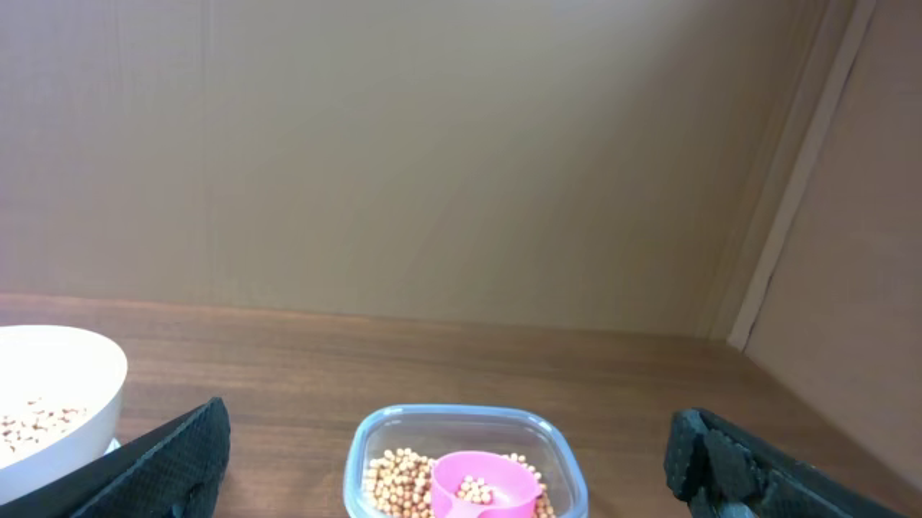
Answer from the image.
gap fingertips the pink scoop near (510,479) (centimetres): 28
left or right the white bowl near (62,361): left
end effector to the white bowl near (62,361) axial (centimetres): 22
